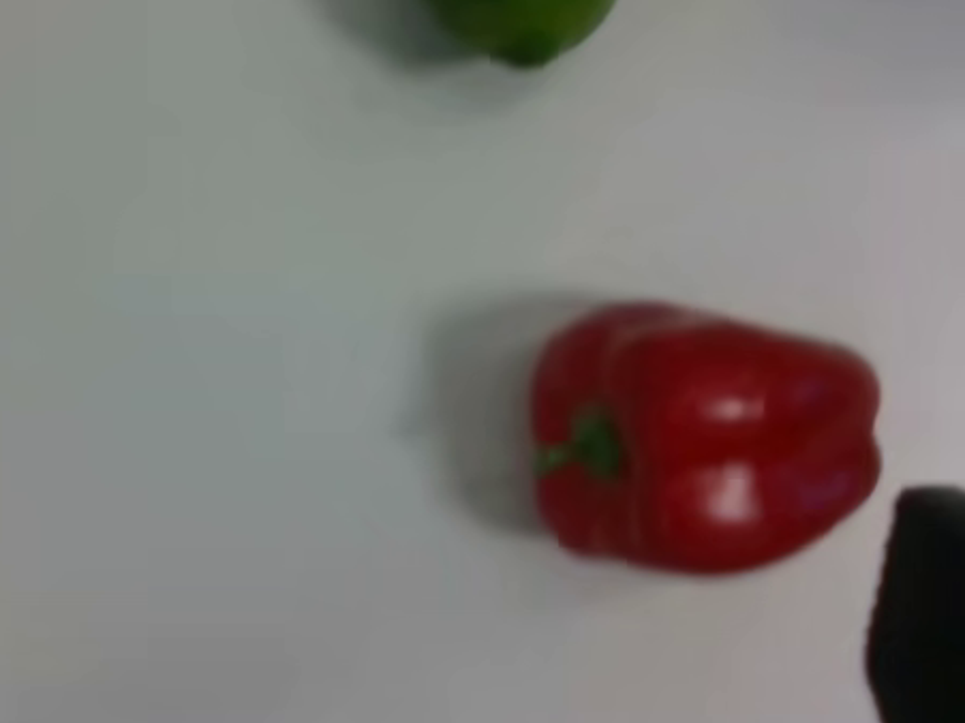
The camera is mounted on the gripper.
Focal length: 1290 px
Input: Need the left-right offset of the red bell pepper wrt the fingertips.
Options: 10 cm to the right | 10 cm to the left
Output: 10 cm to the right
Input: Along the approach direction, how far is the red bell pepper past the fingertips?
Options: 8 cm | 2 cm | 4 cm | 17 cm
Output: 17 cm
